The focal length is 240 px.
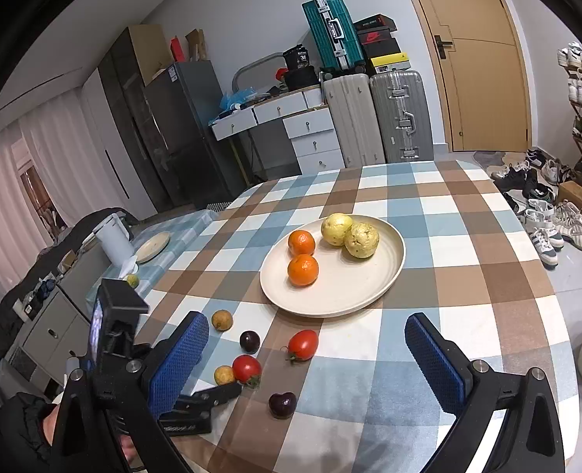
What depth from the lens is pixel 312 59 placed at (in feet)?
4.648

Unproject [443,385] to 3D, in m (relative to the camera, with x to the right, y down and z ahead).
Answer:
(0.054, 0.053, 0.060)

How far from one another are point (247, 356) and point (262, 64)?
7.507 feet

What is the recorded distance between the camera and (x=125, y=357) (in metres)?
0.122

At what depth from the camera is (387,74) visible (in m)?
1.176

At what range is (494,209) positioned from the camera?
30.2 cm

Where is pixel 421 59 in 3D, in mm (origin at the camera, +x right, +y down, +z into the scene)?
(1027, -1486, 1335)

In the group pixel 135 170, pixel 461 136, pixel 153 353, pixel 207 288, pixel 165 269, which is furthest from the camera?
pixel 135 170

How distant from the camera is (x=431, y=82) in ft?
4.664

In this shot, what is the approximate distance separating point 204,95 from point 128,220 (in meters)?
1.267

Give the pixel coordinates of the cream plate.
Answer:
(371, 296)

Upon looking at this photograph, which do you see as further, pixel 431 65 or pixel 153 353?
pixel 431 65

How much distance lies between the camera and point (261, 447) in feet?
0.501

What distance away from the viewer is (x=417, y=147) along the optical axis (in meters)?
1.375

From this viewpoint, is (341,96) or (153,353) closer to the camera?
(153,353)

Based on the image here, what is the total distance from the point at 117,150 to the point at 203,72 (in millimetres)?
1576

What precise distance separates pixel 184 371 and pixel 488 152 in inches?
98.84

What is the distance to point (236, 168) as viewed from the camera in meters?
2.207
